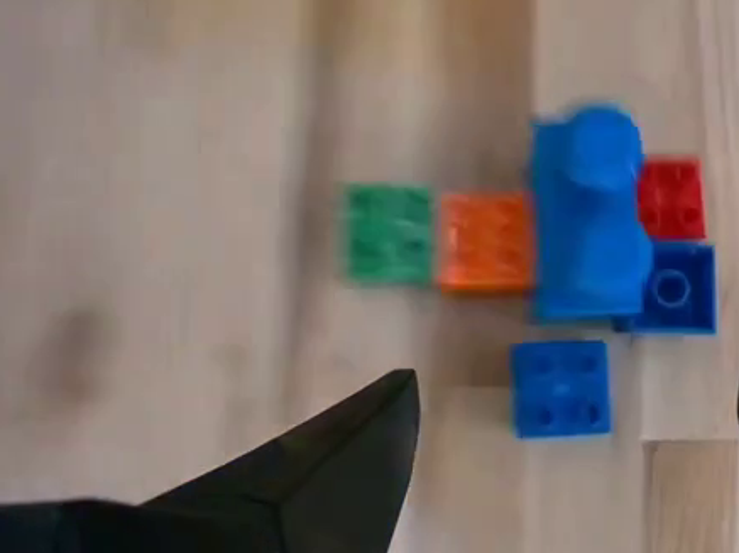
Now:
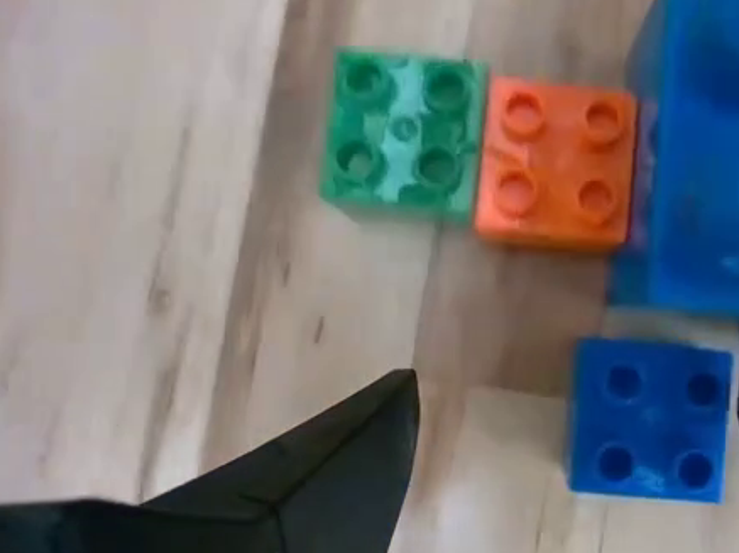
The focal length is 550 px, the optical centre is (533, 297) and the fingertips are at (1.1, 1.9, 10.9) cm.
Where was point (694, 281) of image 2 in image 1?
[569, 301]
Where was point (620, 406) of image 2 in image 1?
[541, 382]
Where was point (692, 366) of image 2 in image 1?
[580, 351]
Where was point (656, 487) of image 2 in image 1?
[570, 429]
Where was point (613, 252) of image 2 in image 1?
[526, 290]
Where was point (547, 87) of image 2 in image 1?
[472, 196]
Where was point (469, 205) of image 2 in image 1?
[435, 272]
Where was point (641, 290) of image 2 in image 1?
[542, 310]
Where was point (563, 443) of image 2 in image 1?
[511, 411]
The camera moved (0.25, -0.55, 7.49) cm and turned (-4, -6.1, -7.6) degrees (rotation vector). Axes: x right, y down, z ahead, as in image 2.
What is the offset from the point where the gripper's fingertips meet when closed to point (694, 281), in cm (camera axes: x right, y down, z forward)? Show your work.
In image 1: (569, 301)
Lens distortion: small
With the camera's turn undone = (569, 301) rotated by (4, 6.1, 7.6) degrees = (630, 271)
Disparity in x = 630 - 694 = -64 px
Pixels from centre = 630 - 533 = 97 px
Depth = (focal length * move right - pixels from centre * move ahead) / disparity = (550 * 0.25 - 97 * 7.49) / (-64) = (137.5 - 726.53) / (-64) = -589.03 / (-64) = 9.2 cm
Right of the camera = (x - centre x) * depth / focal length = (694 - 533) * 9.2 / 550 = 2.7 cm
Down from the camera = (y - centre y) * depth / focal length = (281 - 297) * 9.2 / 550 = -0.3 cm
From the fingertips = (right, down, depth) - fingertips = (2.7, -0.3, 9.2) - (1.1, 1.9, 10.9) = (1.6, -2.2, -1.7) cm
Would the fingertips close on that exact spot? no
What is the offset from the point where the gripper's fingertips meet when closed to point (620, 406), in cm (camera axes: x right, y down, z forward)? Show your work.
In image 1: (541, 382)
Lens distortion: small
With the camera's turn undone = (541, 382) rotated by (4, 6.1, 7.6) degrees = (591, 348)
Disparity in y = 348 - 406 = -58 px
Pixels from centre = 348 - 297 = 51 px
Depth = (focal length * move down - pixels from centre * move ahead) / disparity = (550 * (-0.55) - 51 * 7.49) / (-58) = (-302.5 - 381.99) / (-58) = -684.49 / (-58) = 11.8 cm
Right of the camera = (x - centre x) * depth / focal length = (620 - 533) * 11.8 / 550 = 1.9 cm
Down from the camera = (y - centre y) * depth / focal length = (406 - 297) * 11.8 / 550 = 2.3 cm
From the fingertips = (right, down, depth) - fingertips = (1.9, 2.3, 11.8) - (1.1, 1.9, 10.9) = (0.8, 0.4, 0.9) cm
Would the fingertips close on that exact spot? maybe
